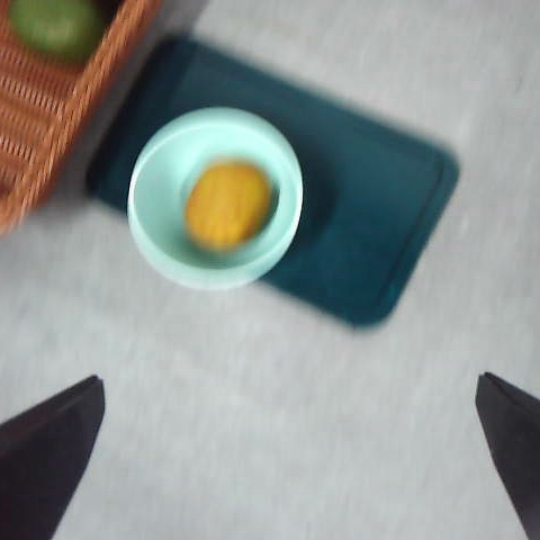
<question>Measure the gap from the fingertips to the mint-teal bowl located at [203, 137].
A: 28 centimetres
B: 43 centimetres</question>
<answer>A: 28 centimetres</answer>
<question>How close are the fingertips to the fruit located at [62, 28], distance-wise?
A: 72 centimetres
B: 36 centimetres</question>
<answer>B: 36 centimetres</answer>
<question>To center the gripper on the basket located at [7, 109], go left or right?
A: left
B: right</question>
<answer>A: left</answer>
<question>Find the gripper-frame vertical offset from the pointing axis to the basket.
A: 4 centimetres down
B: 4 centimetres up</question>
<answer>B: 4 centimetres up</answer>
<question>Forward gap along the gripper's pointing direction between gripper tips and the basket?
A: 68 centimetres
B: 33 centimetres</question>
<answer>B: 33 centimetres</answer>
